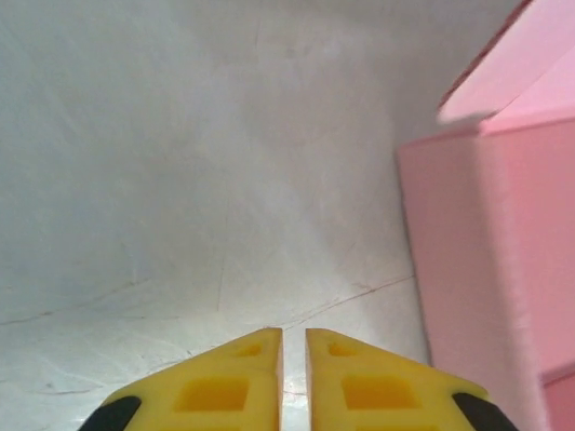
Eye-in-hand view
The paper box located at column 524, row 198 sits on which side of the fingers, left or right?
Right.
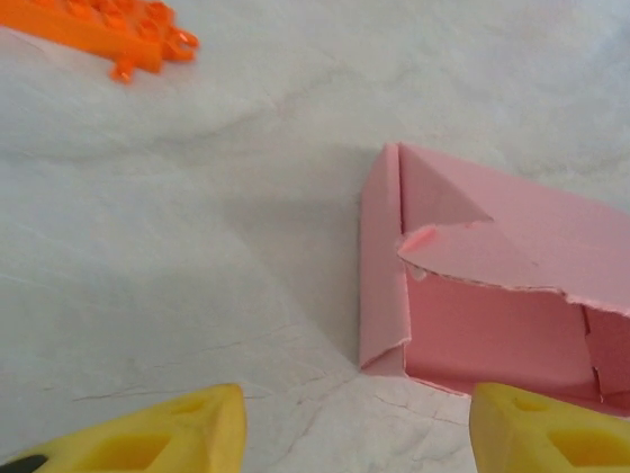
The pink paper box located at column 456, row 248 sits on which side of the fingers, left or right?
Right.
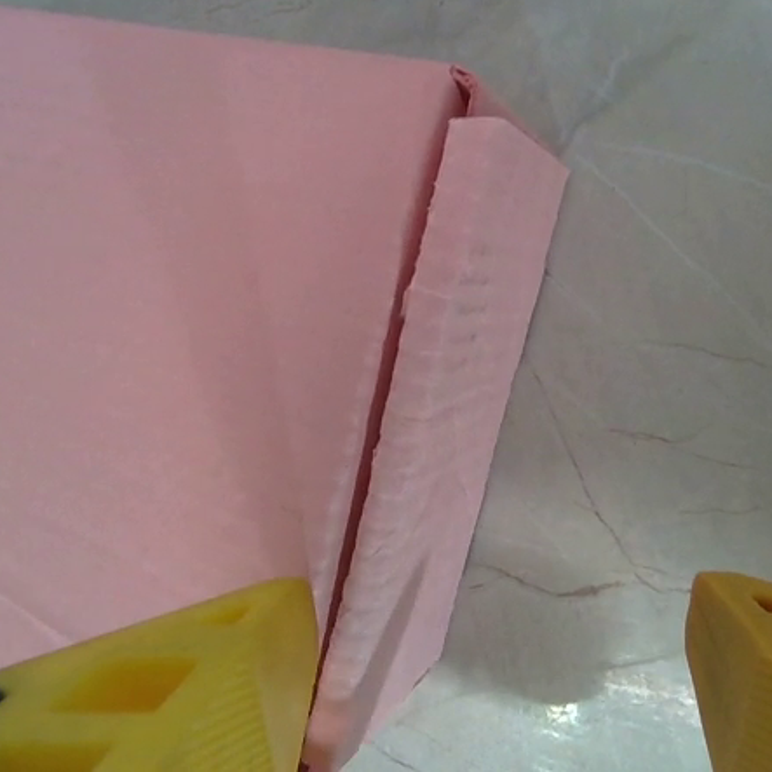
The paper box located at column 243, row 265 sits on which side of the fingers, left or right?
Left.
